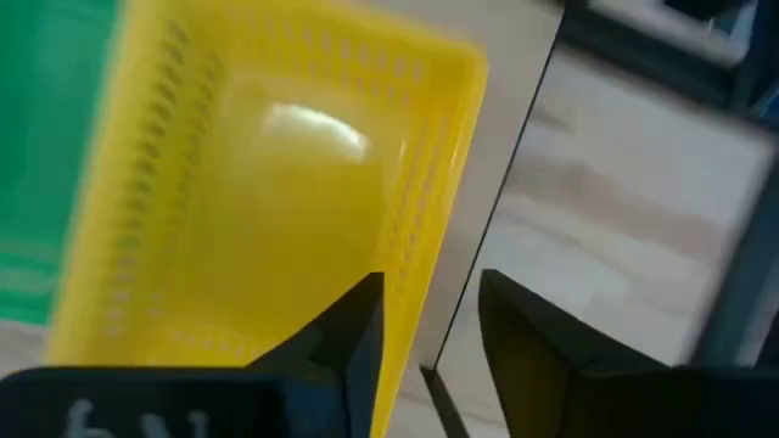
Operator: Which of the yellow basket near (290, 108) and the green basket near (55, 31) is closer to the fingertips? Tell me briefly.
Robot: My pick is the yellow basket.
